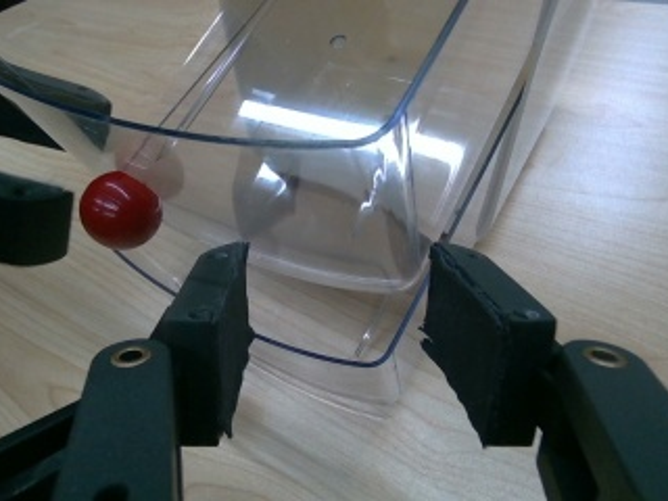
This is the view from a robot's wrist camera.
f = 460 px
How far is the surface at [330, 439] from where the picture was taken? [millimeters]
164
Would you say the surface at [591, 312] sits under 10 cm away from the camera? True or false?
false
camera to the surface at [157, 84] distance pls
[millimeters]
347
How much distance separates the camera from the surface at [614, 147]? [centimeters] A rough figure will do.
26
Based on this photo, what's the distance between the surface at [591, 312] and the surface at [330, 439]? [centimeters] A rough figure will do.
12
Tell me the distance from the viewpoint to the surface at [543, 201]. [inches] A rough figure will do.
9
